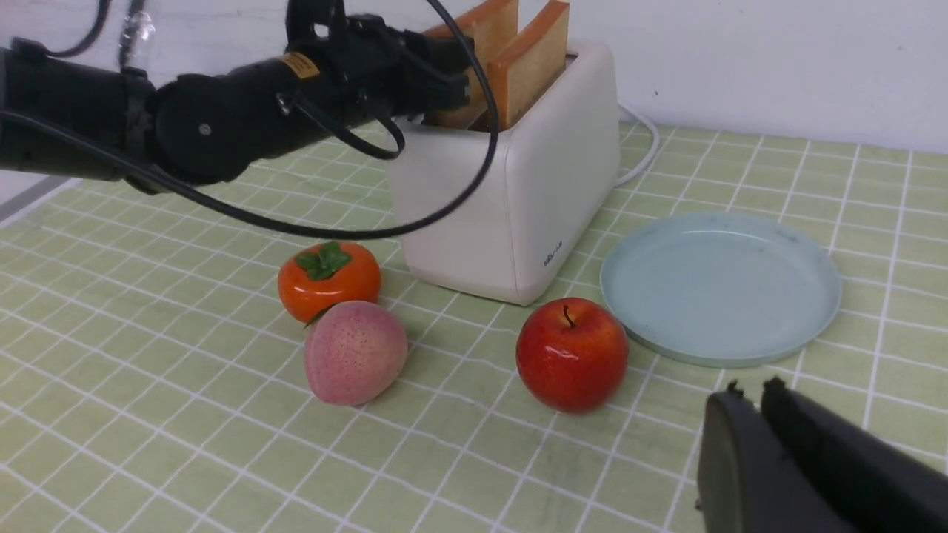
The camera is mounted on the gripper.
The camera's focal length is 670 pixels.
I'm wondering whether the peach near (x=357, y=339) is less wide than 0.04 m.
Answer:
no
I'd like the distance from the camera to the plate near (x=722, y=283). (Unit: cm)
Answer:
about 57.2 cm
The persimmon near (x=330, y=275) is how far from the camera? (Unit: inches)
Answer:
about 22.7 in
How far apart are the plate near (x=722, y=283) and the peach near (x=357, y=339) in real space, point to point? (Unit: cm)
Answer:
about 30.8 cm
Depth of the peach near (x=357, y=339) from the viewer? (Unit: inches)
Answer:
about 19.4 in
